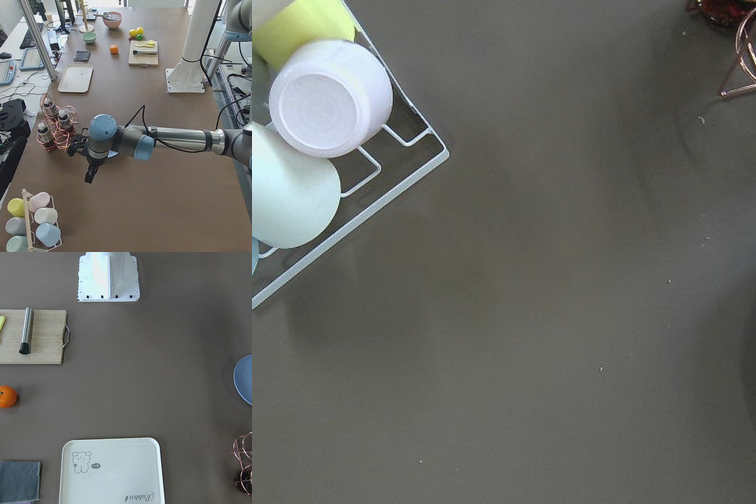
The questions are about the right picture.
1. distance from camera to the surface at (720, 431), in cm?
37.2 cm.
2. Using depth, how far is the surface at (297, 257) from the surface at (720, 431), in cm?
38.4 cm.
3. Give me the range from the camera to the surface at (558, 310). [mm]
406 mm.
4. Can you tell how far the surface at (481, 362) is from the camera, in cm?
40.5 cm.
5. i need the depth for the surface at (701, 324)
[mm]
389 mm.
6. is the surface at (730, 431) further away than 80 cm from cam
No.
